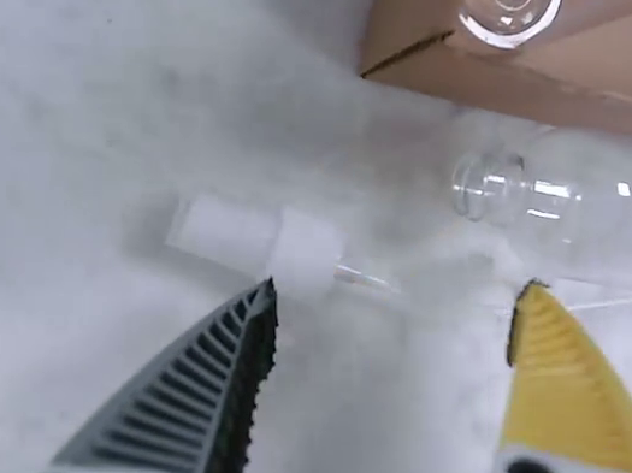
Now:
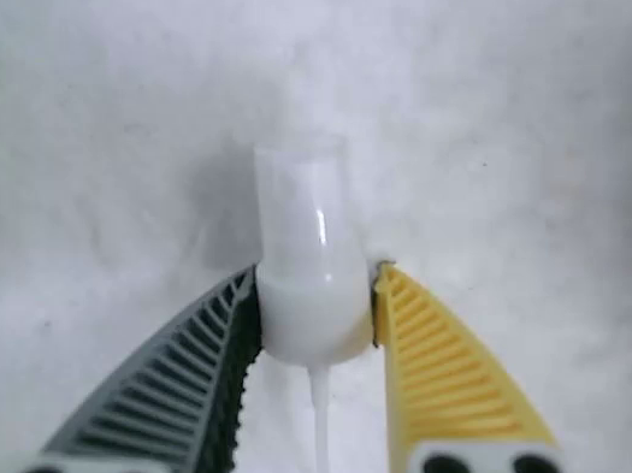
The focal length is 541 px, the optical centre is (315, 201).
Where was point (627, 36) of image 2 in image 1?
out of view
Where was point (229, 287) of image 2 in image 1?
on the gripper
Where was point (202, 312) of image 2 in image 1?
on the gripper
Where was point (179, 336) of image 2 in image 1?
on the gripper
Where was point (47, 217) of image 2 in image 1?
out of view
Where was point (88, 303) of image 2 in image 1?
out of view
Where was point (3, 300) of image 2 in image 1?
out of view
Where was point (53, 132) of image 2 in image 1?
out of view
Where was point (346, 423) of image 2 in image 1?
out of view
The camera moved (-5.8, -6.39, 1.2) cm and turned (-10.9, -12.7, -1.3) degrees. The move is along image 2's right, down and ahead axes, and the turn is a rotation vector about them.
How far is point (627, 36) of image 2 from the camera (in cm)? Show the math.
Match in image 1: out of view, so can't triangulate
Estimated depth ≈ 12.2 cm
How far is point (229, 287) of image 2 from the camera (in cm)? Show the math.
Match in image 1: it moves with the camera, so can't triangulate
Estimated depth ≈ 11.7 cm
